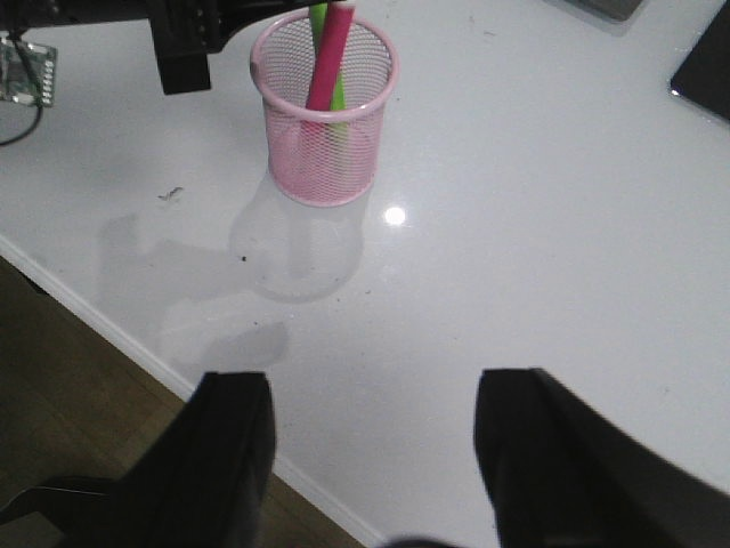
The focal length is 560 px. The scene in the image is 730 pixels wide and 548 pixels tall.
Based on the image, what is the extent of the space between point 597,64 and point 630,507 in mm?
503

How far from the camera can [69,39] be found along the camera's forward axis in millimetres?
464

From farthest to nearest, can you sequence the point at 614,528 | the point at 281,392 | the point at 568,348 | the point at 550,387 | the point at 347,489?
the point at 568,348, the point at 281,392, the point at 347,489, the point at 550,387, the point at 614,528

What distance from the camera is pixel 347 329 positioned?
366 millimetres

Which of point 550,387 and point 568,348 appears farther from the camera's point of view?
point 568,348

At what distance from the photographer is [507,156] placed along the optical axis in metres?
0.441

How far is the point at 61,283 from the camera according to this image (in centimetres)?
36.7

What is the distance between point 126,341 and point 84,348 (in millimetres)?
898

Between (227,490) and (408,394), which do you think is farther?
(408,394)

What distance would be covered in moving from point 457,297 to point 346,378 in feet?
0.311

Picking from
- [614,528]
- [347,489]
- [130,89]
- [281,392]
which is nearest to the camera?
[614,528]

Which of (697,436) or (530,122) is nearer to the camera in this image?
(697,436)

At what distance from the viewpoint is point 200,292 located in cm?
37.0

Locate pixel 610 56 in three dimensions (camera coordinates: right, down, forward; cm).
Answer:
(22.1, -18.1, 50.3)

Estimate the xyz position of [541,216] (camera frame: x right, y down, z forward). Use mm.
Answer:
(133, -33, 417)

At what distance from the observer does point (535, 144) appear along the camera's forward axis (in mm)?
449

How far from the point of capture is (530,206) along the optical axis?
1.382 feet

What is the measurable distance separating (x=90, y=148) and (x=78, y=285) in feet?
0.366

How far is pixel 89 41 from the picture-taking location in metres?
0.465

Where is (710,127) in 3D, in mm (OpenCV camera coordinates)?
(290, -111, 472)

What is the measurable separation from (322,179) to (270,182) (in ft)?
0.176

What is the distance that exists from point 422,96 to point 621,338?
0.788 feet

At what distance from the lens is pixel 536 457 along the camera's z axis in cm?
8.7
